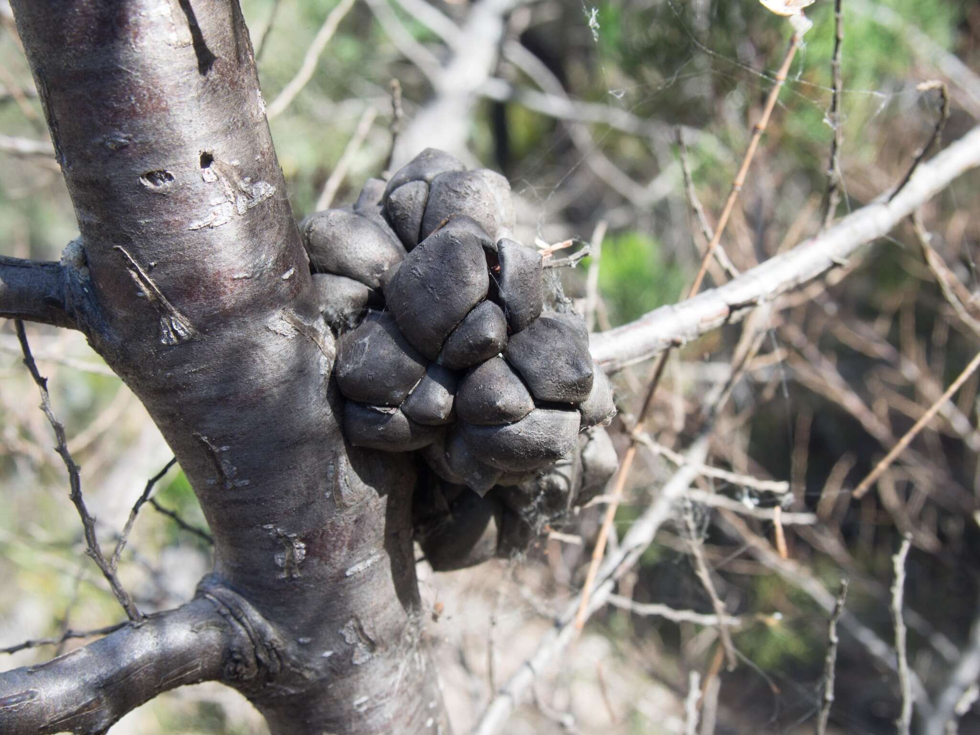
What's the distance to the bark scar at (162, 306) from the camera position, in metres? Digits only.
0.106

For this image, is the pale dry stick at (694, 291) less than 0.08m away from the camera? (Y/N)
N

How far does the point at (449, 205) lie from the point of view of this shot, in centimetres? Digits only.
12.4

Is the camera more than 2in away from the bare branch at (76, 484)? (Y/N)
Y

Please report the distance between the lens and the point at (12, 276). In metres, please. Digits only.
0.110

